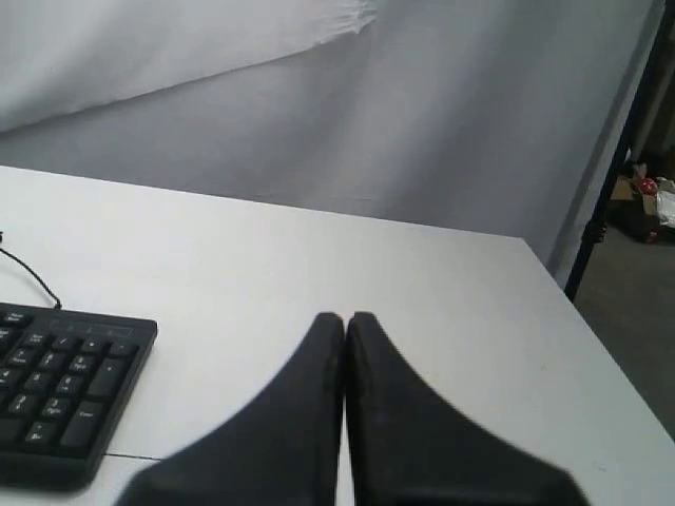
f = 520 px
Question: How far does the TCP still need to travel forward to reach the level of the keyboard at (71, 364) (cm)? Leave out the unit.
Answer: 20

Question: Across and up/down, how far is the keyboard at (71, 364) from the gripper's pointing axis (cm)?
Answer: 18 to the left, then 13 down

